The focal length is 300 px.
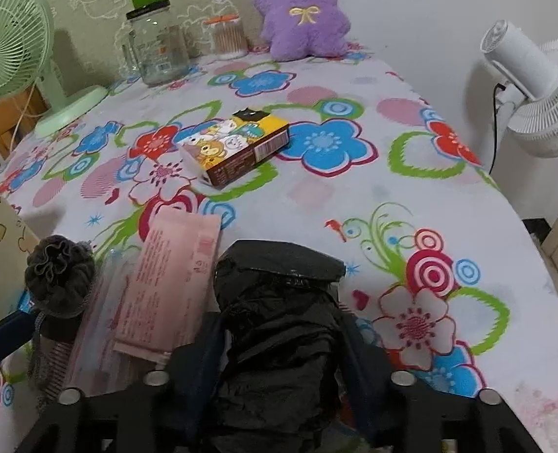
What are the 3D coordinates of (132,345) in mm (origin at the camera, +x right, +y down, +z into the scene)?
(-66, 53, 117)

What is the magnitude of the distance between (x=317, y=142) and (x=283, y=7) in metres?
0.297

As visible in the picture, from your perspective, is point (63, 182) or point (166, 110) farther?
point (166, 110)

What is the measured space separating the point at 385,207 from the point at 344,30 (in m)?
0.369

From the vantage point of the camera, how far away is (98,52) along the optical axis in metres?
0.479

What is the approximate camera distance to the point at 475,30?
0.453 meters

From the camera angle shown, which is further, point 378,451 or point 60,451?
point 378,451

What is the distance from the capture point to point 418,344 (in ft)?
0.382

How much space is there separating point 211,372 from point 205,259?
0.256 ft

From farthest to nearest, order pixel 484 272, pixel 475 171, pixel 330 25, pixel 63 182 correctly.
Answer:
1. pixel 330 25
2. pixel 63 182
3. pixel 475 171
4. pixel 484 272

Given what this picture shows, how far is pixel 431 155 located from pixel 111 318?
238 mm

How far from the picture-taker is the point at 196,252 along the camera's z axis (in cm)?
15.5

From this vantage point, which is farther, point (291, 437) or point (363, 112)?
point (363, 112)

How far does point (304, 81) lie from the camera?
0.336 meters

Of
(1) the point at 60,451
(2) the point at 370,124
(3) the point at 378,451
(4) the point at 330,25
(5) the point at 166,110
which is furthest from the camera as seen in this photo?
(4) the point at 330,25

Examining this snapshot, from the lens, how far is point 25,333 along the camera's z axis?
0.114 metres

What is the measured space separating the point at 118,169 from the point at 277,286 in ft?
0.730

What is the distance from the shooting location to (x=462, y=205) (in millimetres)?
169

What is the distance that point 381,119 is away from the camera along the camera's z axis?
0.250m

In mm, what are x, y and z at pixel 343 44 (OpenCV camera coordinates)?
(97, -278, 392)

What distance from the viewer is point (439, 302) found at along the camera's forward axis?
0.128 metres

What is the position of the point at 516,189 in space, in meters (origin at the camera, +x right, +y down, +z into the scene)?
(0.802, -0.139, 0.785)

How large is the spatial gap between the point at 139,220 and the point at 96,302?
0.262 feet
